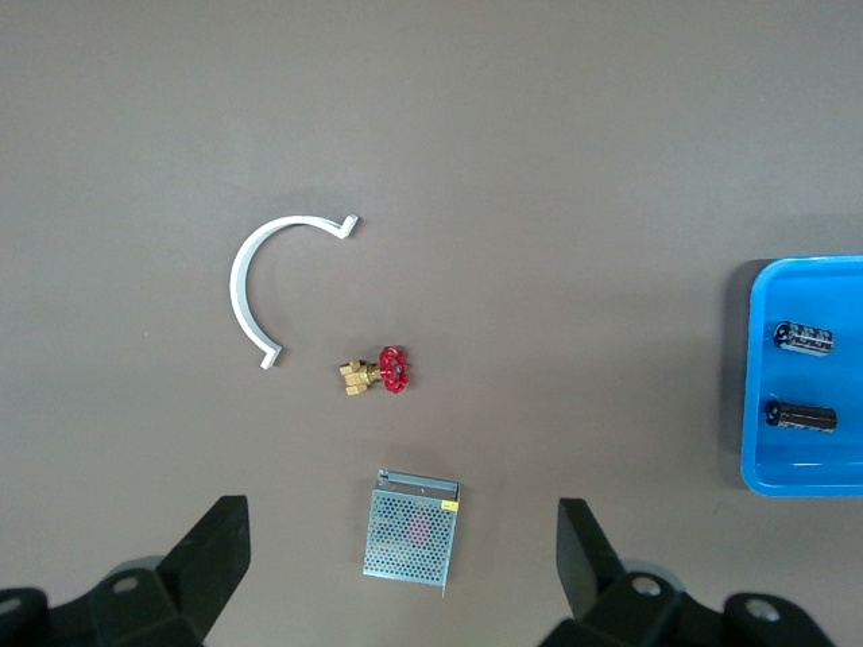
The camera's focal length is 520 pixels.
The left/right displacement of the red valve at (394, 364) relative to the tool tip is 1.4 inches to the left.
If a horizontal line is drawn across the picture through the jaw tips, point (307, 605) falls below it.
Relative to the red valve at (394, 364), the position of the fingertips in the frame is lower.
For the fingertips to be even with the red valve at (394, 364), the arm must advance 15.9 inches.
